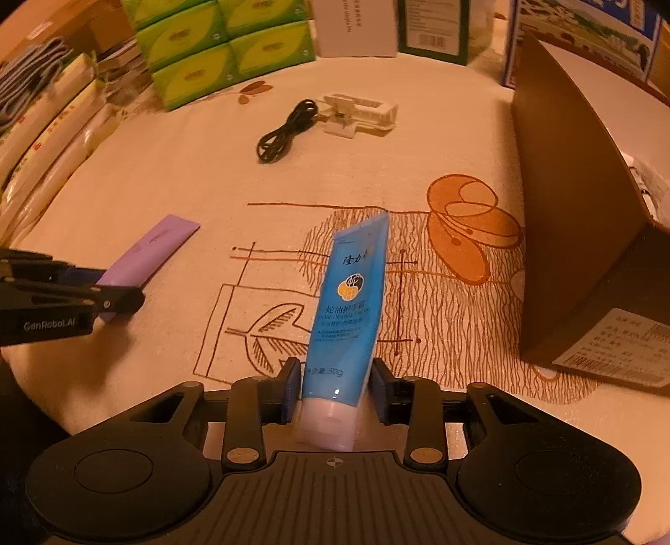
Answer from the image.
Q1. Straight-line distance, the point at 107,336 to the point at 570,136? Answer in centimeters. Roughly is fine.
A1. 34 cm

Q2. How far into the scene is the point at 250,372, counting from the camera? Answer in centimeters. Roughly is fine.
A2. 17 cm

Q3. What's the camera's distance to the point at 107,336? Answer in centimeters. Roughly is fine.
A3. 19 cm

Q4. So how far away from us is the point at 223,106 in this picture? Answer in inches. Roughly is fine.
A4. 15 in

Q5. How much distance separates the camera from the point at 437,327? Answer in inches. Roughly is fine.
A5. 7 in

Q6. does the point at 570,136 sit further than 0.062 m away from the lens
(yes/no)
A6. Yes

